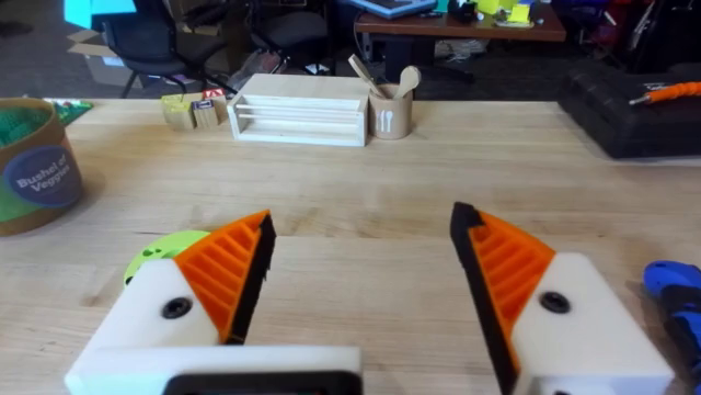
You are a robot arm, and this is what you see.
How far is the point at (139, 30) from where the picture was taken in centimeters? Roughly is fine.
203 cm
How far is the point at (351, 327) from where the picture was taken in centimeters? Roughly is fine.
33 cm
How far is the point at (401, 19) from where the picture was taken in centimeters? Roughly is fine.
146 cm
